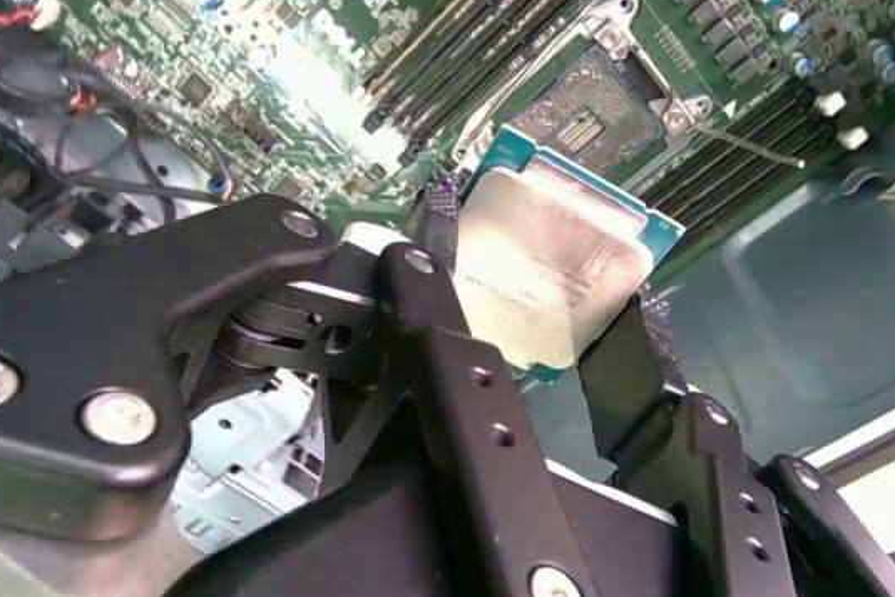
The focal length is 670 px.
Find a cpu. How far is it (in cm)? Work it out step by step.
Pixel: (552, 258)
Opposite edges: (458, 212), (620, 309)
Span in the image = √((620 − 458)² + (309 − 212)²) = 189 px
Real span ≈ 4.3 cm
Depth = focal length × real span ÷ span in the image = 670 × 4.3 ÷ 189 = 15.2 cm
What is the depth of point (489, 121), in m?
0.297
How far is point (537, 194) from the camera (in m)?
0.135
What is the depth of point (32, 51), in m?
0.285
